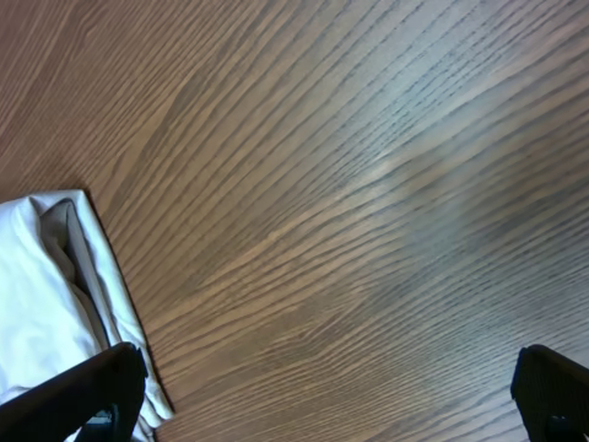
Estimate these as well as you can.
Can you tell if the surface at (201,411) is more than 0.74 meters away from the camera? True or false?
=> False.
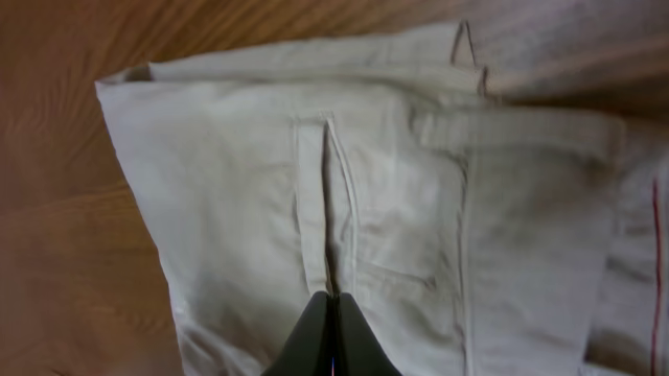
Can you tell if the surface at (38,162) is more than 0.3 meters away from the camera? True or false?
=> True.
